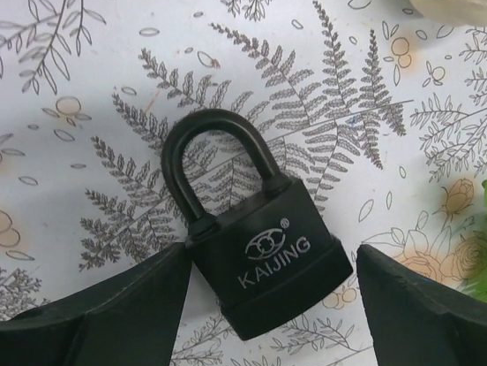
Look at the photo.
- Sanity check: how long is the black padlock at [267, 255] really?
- It comes to about 9cm.
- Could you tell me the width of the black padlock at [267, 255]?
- It's about 5cm across.
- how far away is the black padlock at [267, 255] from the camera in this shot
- It's roughly 13cm from the lens.
